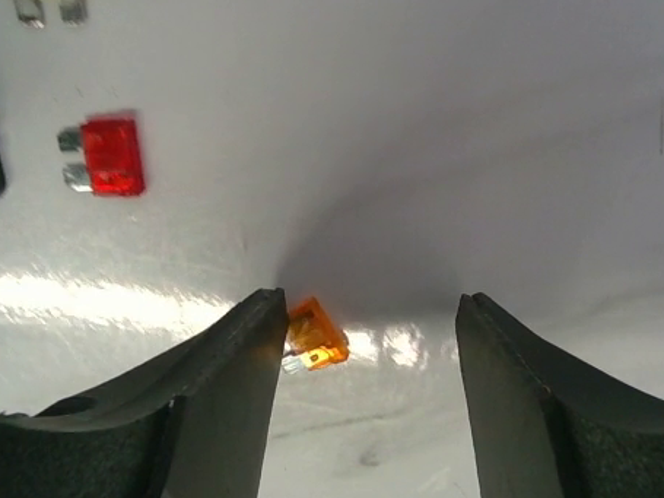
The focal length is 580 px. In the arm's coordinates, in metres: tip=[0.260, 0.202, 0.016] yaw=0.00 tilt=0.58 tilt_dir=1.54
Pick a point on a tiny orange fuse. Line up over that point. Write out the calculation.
Tiny orange fuse: pixel (317, 346)
Going straight down, the gripper lands at: (360, 296)
Gap right in the image ≈ -0.011 m
Gap up in the image ≈ -0.014 m
Image right, in the arm's axes = (cos(yaw), sin(yaw)) = (cos(0.00), sin(0.00)) = (1.000, 0.000)
Image up, in the arm's axes = (-sin(yaw), cos(yaw)) = (0.000, 1.000)
Move = gap right * image right + gap up * image up = -0.011 * (1.000, 0.000) + (-0.014) * (0.000, 1.000) = (-0.011, -0.014) m
New position = tip + move = (0.260, 0.202) + (-0.011, -0.014) = (0.249, 0.188) m
Length of the move = sqrt((-0.011)^2 + (-0.014)^2) = 0.018 m
Lined up already (within 0.02 m)? 0.018 < 0.02, so yes
